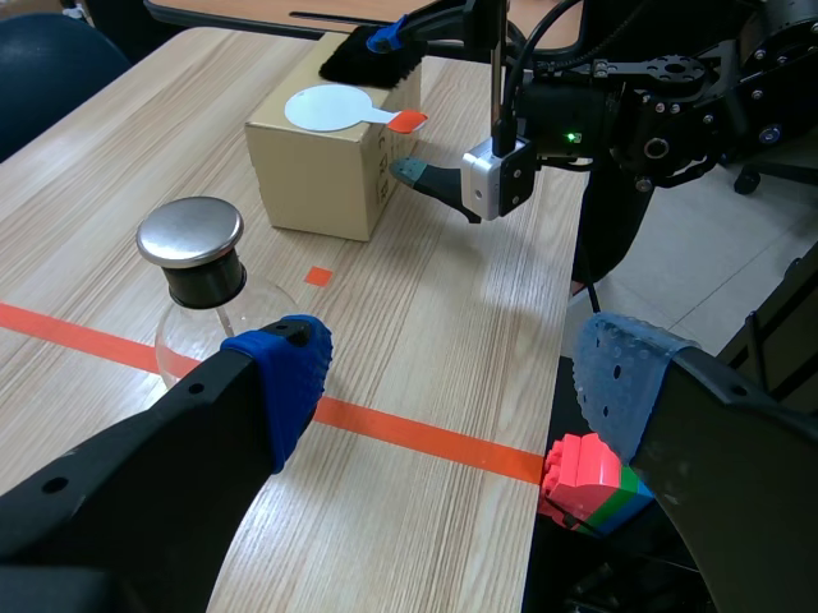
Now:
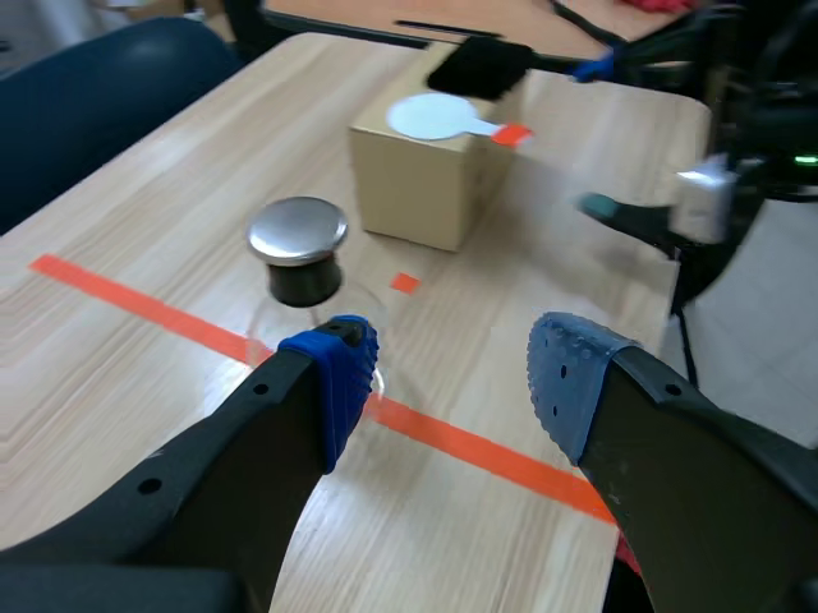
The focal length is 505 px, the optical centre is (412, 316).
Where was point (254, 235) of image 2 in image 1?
[145, 239]
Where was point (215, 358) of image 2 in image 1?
[125, 372]
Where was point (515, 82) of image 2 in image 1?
[410, 70]
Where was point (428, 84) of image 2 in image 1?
[322, 76]
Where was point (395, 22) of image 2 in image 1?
[292, 13]
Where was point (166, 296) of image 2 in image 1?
[66, 314]
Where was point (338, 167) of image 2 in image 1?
[241, 166]
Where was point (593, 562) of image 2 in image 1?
[518, 520]
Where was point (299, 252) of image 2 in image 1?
[195, 252]
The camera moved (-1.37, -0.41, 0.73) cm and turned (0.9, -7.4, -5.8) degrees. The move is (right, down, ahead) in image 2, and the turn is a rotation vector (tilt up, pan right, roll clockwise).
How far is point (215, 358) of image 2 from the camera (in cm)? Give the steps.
Match in image 1: (125, 372)
Lens distortion: small
Corrected for the turn = (125, 372) rotated by (-0.9, 7.4, 5.8) degrees = (201, 352)
Disparity in x = 201 - 215 = -14 px
Pixels from centre = 201 - 412 = -211 px
Depth = (focal length × move right - pixels from centre × move ahead) / disparity = (505 × (-1.37) - (-211) × 0.73) / (-14) = (-691.85 - (-154.03)) / (-14) = -537.82 / (-14) = 38.4 cm
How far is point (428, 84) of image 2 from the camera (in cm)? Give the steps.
Match in image 1: (322, 76)
Lens distortion: small
Corrected for the turn = (322, 76) rotated by (-0.9, 7.4, 5.8) degrees = (412, 84)
Disparity in x = 412 - 428 = -16 px
Pixels from centre = 412 - 412 = 0 px
Depth = (focal length × move right - pixels from centre × move ahead) / disparity = (505 × (-1.37) - 0 × 0.73) / (-16) = (-691.85 - 0) / (-16) = -691.85 / (-16) = 43.2 cm
